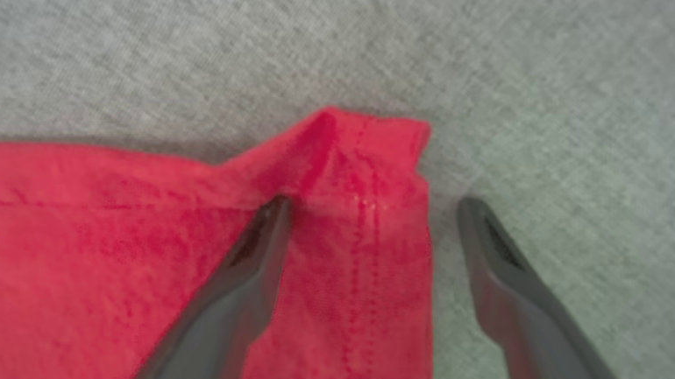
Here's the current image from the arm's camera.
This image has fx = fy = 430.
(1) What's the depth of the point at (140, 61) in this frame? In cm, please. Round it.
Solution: 11
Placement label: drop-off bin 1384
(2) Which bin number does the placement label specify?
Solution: The placement label specifies bin 1384.
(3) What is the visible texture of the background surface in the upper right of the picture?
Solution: Finely speckled
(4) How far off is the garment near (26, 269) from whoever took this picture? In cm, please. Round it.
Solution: 12
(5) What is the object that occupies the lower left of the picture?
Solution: A piece of red fabric
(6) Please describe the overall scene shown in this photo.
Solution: A piece of red fabric with stitched hems lies on a grey, finely speckled surface, with its upper corner folded and raised. Two dark gripper fingers extend from the bottom of the view, one over the fabric and the other to the right of it.
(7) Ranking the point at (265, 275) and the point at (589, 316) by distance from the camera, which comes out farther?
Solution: point at (589, 316)
